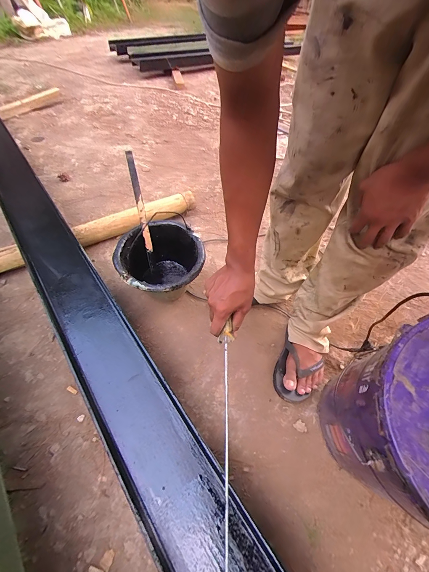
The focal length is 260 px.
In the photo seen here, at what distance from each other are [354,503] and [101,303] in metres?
0.743

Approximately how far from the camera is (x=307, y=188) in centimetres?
52.7

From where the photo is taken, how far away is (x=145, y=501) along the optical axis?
0.458m

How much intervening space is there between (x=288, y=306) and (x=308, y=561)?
1.915 feet

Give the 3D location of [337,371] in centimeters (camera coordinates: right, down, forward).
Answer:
(33.8, 23.3, 71.5)

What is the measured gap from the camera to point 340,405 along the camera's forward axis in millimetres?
511

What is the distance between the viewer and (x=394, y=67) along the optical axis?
38.2 cm

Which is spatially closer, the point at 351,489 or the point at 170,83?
the point at 351,489

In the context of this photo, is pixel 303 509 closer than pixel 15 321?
Yes

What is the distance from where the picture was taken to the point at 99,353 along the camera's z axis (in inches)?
24.13

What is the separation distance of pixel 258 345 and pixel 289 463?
289mm

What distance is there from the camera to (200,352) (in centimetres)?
75.1

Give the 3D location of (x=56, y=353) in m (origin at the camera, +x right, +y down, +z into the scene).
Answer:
(-0.441, 0.188, 0.729)

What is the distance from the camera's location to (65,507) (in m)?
0.546

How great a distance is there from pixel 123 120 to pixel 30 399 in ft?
5.383

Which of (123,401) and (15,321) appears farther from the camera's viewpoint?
(15,321)

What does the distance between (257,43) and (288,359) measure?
624 mm

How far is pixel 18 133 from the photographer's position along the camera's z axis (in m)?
1.471

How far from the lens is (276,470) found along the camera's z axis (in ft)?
1.993

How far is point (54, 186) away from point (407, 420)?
4.609ft

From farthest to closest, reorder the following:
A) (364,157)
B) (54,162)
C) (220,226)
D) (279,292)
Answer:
1. (54,162)
2. (220,226)
3. (279,292)
4. (364,157)

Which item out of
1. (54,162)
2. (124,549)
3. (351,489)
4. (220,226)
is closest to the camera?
(124,549)

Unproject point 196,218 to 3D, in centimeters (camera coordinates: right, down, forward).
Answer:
(-7.6, -27.9, 108.5)
